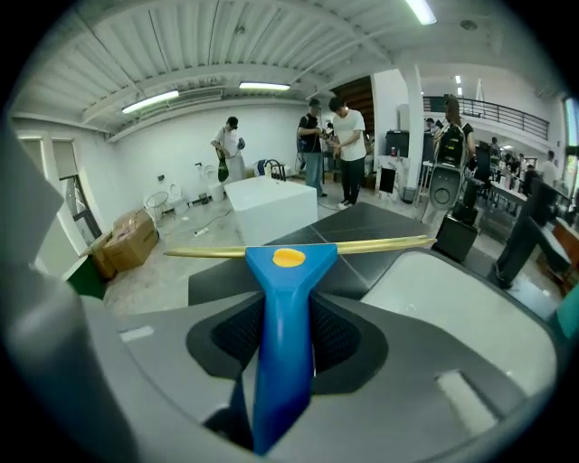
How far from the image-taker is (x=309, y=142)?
199.6 centimetres

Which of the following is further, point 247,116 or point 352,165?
point 247,116

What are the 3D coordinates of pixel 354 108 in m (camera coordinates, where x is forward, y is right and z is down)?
(3.210, 1.989, -3.676)

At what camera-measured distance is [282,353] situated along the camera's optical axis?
65mm

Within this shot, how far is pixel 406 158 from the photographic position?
5.777 ft

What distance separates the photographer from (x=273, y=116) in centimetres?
362.7

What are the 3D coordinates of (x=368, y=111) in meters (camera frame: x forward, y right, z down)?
(3.015, 2.353, -3.468)

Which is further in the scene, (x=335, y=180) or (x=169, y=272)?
(x=335, y=180)

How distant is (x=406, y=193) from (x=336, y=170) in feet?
5.870

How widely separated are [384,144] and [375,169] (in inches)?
24.86

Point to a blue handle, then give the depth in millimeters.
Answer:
[287,308], 73 millimeters

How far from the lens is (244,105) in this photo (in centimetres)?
305.2

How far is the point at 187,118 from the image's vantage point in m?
2.622

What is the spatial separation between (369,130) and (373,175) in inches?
97.37

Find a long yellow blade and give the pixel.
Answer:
(371, 243)

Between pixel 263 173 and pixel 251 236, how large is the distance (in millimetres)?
2751

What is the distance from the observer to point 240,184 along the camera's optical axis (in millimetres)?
1936

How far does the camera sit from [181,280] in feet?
3.799
